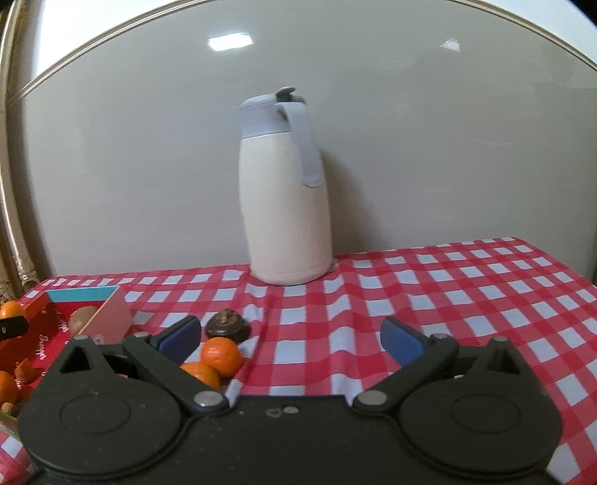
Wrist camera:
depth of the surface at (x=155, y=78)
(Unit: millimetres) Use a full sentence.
From the viewpoint of this photo, the surface at (x=155, y=78) is 396 mm away.
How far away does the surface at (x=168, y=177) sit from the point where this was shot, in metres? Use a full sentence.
The estimated depth of the surface at (x=168, y=177) from the camera is 0.462 m.
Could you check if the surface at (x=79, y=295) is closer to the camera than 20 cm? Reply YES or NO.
NO
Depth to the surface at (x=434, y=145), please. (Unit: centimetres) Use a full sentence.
The distance between the lens and the surface at (x=434, y=145) is 42.1 cm.
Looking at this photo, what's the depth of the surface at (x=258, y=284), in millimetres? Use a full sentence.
In this image, the depth of the surface at (x=258, y=284) is roughly 389 mm.
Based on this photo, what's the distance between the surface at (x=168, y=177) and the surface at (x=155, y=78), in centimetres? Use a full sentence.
The Euclidean distance from the surface at (x=168, y=177) to the surface at (x=155, y=78) measures 19.9 cm.
